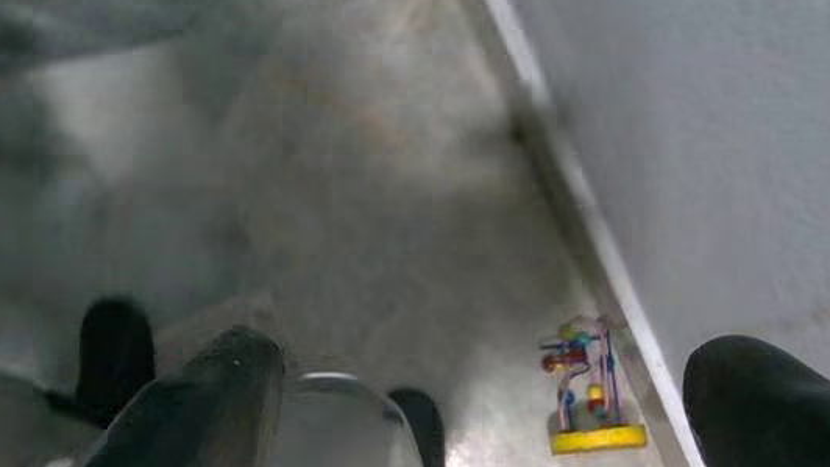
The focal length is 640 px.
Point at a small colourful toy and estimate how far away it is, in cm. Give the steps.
Location: (579, 352)
Edge pixels: (584, 317), (599, 448)
Span in the image = √((599 − 584)² + (448 − 317)²) = 132 px
Physical span ≈ 12.7 cm
Distance = focal length × physical span ÷ span in the image = 640 × 12.7 ÷ 132 = 61.6 cm
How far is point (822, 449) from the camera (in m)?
0.07
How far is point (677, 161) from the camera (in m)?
0.37
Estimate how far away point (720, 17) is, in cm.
27.6
